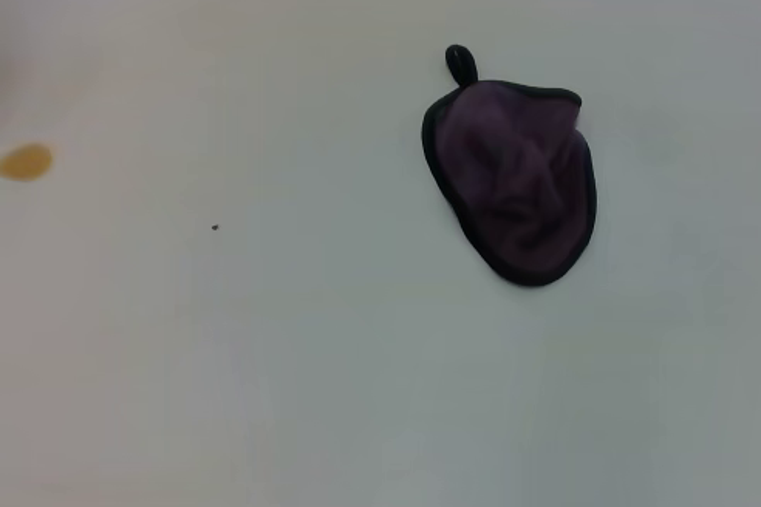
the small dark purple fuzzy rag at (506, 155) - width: 0.124 m.
